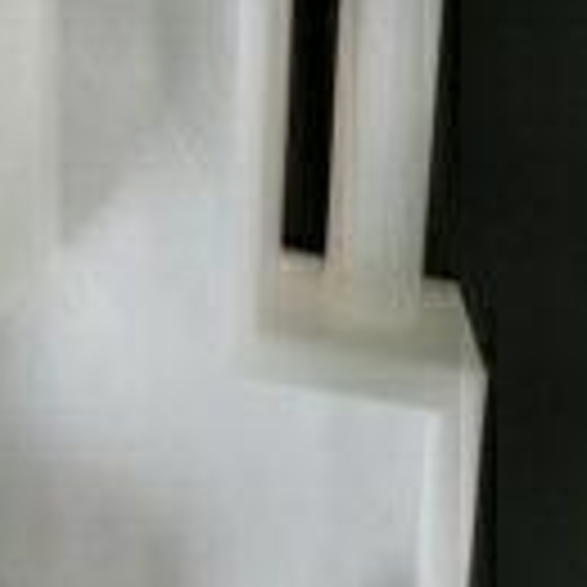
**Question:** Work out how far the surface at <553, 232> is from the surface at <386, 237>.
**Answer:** 35 mm

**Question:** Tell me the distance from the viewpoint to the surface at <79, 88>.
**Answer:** 120 mm

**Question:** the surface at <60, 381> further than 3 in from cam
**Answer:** yes

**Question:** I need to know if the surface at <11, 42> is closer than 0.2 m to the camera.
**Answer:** yes

